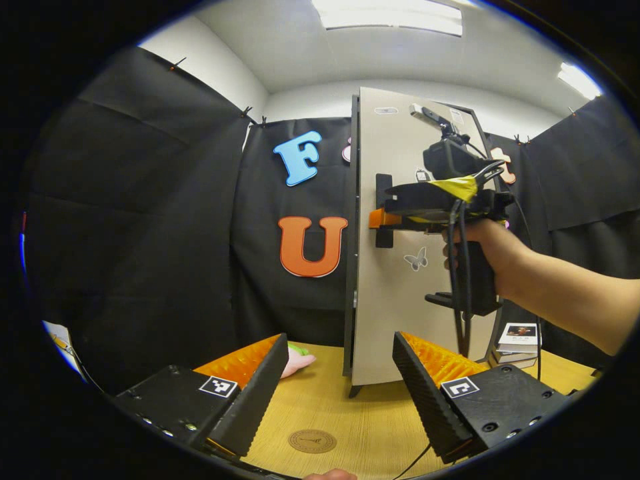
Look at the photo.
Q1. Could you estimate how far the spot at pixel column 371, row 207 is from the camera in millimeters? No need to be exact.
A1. I'd estimate 392 millimetres.

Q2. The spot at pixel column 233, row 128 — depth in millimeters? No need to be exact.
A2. 853 millimetres from the camera.

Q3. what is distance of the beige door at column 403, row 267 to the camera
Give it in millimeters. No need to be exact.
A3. Around 379 millimetres.

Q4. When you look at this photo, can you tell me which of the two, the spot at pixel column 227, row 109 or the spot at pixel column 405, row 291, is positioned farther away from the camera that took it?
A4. It's the spot at pixel column 227, row 109.

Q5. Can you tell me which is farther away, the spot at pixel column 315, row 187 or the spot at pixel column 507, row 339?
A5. The spot at pixel column 315, row 187 is more distant.

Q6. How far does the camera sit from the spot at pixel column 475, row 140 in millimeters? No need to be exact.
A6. Somewhere near 394 millimetres.

